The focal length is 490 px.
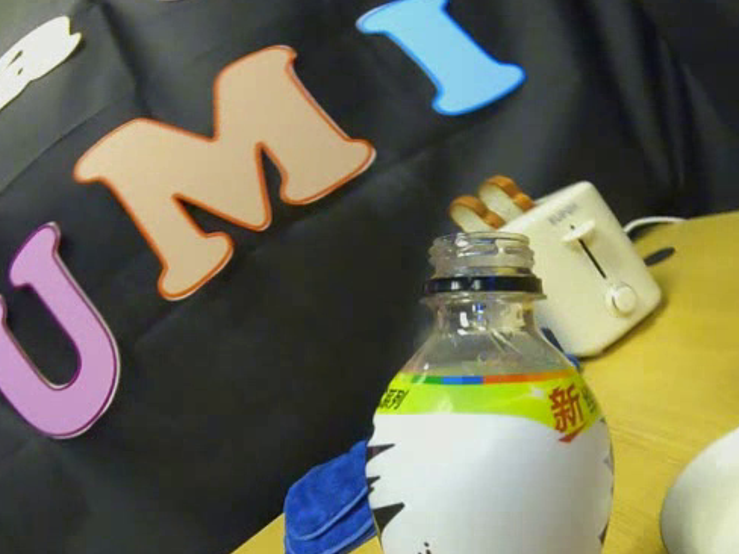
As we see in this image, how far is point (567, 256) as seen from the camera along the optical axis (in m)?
0.408

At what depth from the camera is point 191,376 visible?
0.622m

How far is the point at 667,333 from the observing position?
1.225ft

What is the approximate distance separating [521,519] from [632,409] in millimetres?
283

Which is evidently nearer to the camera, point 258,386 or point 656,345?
point 656,345

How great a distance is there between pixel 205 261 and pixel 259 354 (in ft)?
0.536

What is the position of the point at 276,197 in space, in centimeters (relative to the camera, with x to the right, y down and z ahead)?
(-13.3, -12.9, 66.8)

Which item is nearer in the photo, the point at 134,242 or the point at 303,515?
the point at 303,515

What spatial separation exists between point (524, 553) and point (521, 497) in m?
0.014

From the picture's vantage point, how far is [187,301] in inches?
24.90

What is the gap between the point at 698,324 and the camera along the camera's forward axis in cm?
35.2

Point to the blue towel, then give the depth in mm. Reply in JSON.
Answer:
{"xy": [327, 510], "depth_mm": 413}

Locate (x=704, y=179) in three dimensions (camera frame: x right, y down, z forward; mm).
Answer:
(609, -253, 755)

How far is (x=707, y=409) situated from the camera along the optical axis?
0.241 m

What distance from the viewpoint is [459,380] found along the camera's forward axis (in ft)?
0.295

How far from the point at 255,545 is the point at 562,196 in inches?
22.88

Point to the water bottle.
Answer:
(492, 498)

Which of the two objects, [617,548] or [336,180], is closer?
[617,548]

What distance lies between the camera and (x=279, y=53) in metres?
0.695
